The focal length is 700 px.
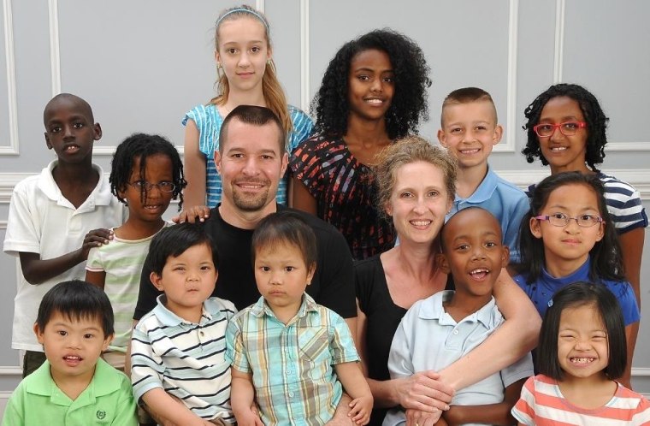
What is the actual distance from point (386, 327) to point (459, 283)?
0.94 ft

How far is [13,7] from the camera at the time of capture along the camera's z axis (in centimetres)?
389

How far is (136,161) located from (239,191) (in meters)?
0.47

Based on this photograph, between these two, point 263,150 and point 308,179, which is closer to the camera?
point 263,150

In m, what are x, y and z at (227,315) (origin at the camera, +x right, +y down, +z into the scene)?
(-0.29, 0.30, 2.08)

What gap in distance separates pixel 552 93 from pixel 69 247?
1.90m

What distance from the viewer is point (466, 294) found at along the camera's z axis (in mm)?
2111

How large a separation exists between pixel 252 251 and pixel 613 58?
108 inches

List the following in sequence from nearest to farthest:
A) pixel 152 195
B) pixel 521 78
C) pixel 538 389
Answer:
1. pixel 538 389
2. pixel 152 195
3. pixel 521 78

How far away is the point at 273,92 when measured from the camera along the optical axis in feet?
9.27

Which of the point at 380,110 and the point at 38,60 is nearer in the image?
the point at 380,110

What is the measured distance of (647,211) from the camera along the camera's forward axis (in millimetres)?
3834

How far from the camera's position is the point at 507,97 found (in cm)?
384

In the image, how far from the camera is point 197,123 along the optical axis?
2787mm

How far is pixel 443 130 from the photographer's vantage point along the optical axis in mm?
2600

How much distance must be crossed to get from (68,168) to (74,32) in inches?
62.2

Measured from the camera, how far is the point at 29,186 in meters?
2.63

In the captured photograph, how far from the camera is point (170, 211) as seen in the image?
3.94 metres

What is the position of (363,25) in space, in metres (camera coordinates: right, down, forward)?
(0.21, -1.04, 3.86)

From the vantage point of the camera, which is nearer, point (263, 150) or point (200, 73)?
point (263, 150)

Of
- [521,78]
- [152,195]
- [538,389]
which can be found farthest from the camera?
[521,78]

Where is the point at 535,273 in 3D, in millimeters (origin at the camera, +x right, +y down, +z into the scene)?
(683, 195, 2258)

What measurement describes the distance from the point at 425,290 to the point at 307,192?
26.0 inches
